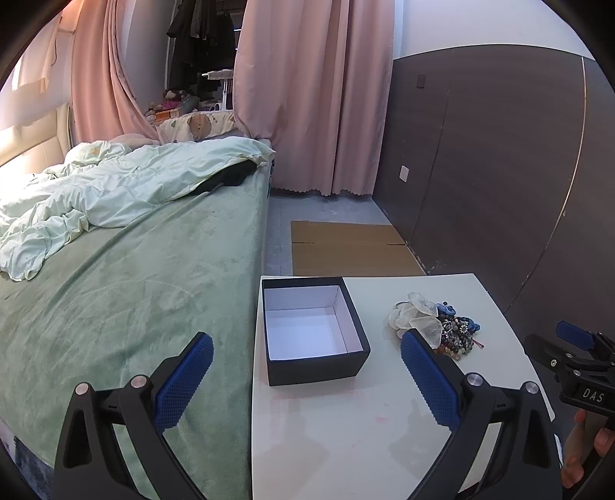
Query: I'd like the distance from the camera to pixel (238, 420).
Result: 20.5 centimeters.
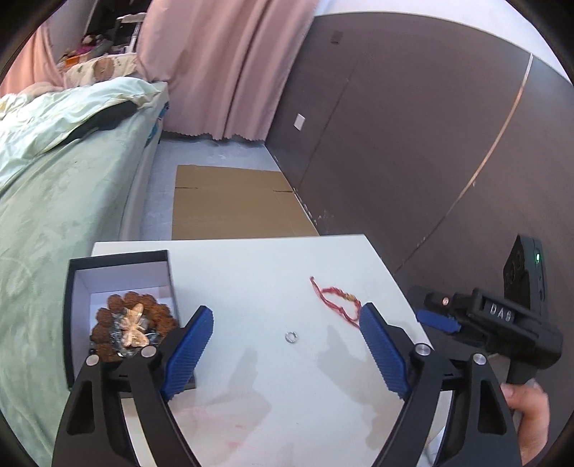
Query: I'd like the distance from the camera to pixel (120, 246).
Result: 22.0 centimeters.
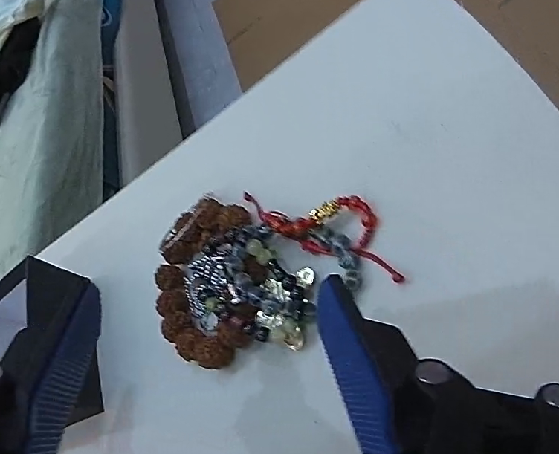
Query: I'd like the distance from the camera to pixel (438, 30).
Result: 23.7 centimeters.
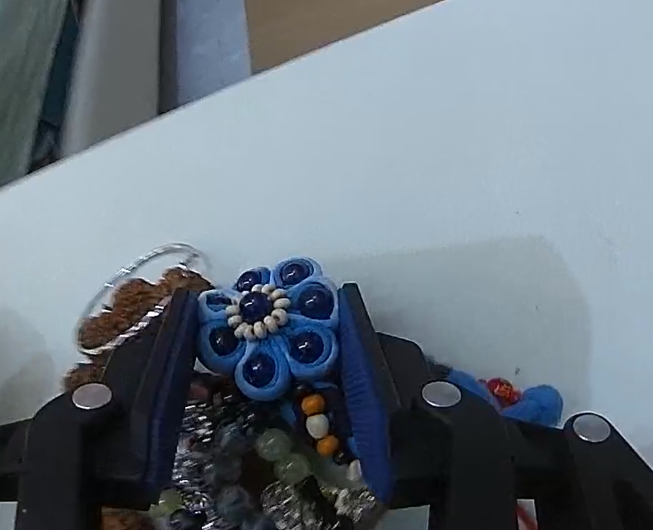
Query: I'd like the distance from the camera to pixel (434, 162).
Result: 15.1 centimeters.
